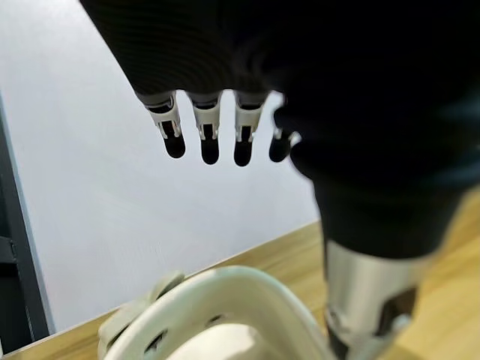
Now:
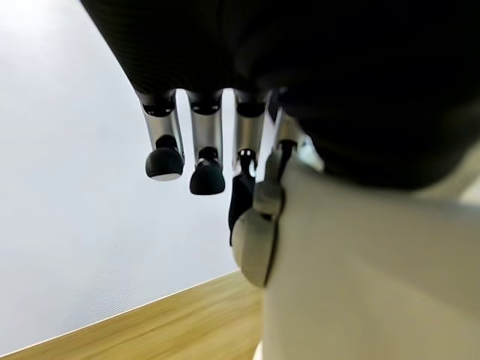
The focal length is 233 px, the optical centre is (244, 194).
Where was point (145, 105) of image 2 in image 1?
on the gripper
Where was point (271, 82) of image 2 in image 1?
on the gripper
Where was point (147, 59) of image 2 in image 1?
on the gripper
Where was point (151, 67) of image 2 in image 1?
on the gripper
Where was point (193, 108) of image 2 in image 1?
on the gripper
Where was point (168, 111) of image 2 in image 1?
on the gripper
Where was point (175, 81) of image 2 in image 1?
on the gripper
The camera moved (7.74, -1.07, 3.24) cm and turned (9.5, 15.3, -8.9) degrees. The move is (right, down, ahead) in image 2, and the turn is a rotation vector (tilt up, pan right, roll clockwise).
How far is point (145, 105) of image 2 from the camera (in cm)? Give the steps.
Same point in image 1: it moves with the camera, so can't triangulate
Depth ≈ 11.2 cm
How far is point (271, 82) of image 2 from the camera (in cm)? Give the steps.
Same point in image 1: it moves with the camera, so can't triangulate
Depth ≈ 6.1 cm
